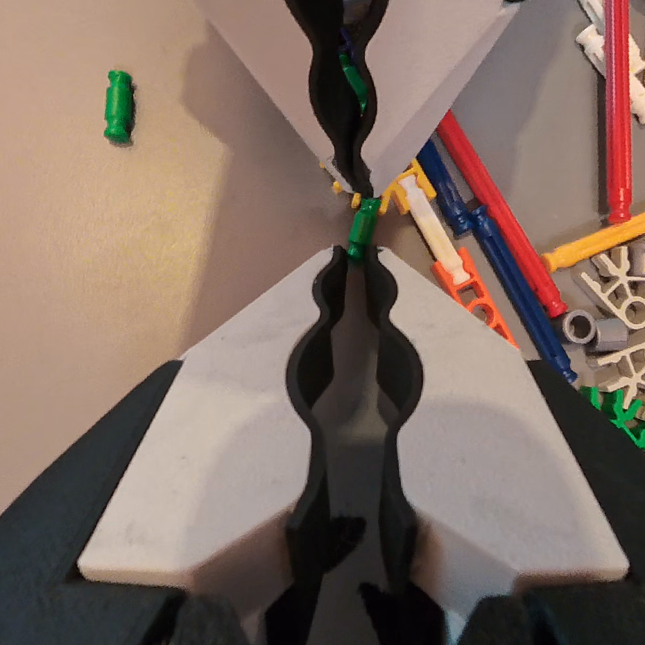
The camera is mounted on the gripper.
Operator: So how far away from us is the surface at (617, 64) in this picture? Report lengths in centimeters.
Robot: 15.3 cm
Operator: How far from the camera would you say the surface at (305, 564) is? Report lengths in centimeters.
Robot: 7.5 cm
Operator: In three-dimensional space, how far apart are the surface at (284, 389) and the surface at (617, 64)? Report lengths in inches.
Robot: 5.5 in
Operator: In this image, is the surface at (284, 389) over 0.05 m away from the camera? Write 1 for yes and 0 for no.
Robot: 1
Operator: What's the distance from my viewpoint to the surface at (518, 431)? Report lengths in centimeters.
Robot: 8.0 cm
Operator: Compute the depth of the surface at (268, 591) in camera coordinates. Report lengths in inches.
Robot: 2.9 in
